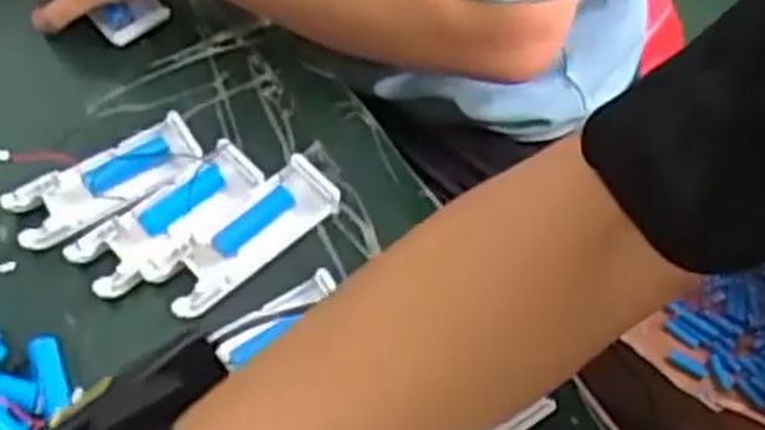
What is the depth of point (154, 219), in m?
0.51
